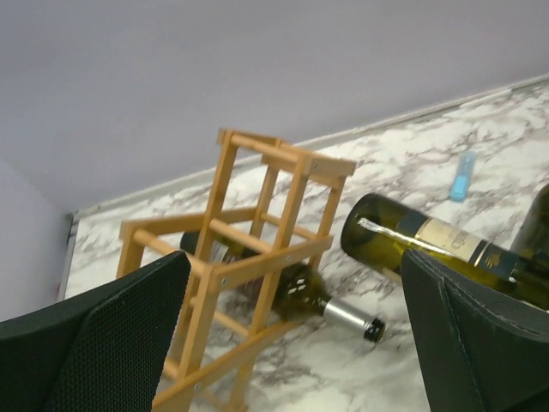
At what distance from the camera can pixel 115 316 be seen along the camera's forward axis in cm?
9.7

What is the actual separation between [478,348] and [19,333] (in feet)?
0.31

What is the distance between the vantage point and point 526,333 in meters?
0.06

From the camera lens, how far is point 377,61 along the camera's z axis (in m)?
0.67

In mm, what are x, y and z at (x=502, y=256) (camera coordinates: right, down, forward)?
(192, 42, 293)

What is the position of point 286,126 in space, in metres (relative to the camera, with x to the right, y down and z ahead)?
(0.026, -0.157, 0.741)

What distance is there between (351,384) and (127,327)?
16.49 inches

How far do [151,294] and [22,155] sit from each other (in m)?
0.70

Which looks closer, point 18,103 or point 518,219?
point 518,219

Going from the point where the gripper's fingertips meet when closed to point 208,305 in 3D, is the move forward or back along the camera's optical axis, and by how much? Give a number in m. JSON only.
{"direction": "forward", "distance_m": 0.177}

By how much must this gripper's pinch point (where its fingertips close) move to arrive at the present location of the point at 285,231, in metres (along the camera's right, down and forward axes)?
(0.004, 0.007, 0.256)

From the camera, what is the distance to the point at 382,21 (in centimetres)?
62.3

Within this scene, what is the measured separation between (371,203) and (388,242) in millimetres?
44

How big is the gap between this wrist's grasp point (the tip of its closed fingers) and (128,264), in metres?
0.28

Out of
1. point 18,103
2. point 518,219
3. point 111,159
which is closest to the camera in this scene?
point 518,219

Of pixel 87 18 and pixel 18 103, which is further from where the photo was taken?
pixel 18 103

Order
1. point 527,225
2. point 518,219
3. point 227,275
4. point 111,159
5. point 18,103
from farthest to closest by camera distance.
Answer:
point 111,159 → point 18,103 → point 518,219 → point 527,225 → point 227,275

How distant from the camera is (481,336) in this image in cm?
7.8

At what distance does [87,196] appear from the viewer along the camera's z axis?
2.534 feet

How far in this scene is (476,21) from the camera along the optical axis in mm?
651

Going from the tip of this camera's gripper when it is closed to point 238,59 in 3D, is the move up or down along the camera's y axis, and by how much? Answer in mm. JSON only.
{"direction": "up", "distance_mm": 264}

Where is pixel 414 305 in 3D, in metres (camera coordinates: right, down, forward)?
(0.050, 0.036, 0.127)

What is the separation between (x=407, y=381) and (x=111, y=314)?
17.33 inches

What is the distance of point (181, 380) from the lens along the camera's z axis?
328 mm

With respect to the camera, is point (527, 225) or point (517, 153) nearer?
point (527, 225)

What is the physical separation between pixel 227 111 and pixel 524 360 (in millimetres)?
678

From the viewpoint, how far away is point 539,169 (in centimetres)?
59.7
